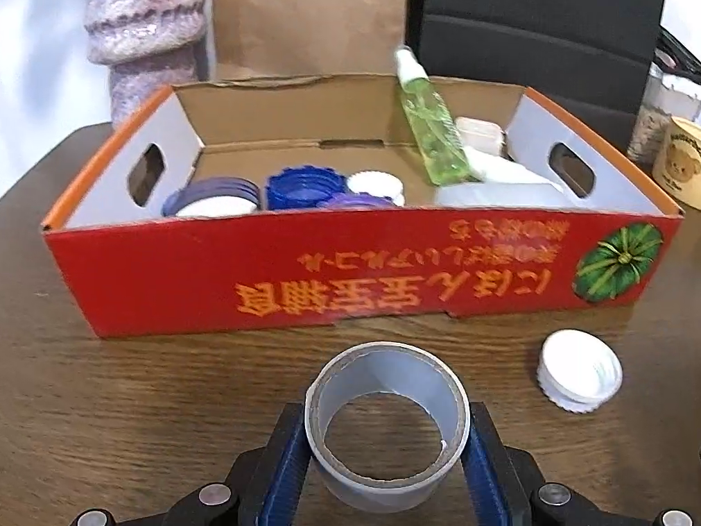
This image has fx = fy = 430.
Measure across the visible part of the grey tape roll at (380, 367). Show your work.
Physical size: about 4.1 cm
Opposite edges: (305, 427), (469, 427)
Size in pixels = 469 - 305 = 164 px
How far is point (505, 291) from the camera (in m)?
0.209
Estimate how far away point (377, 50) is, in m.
0.368
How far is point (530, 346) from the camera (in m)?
0.210
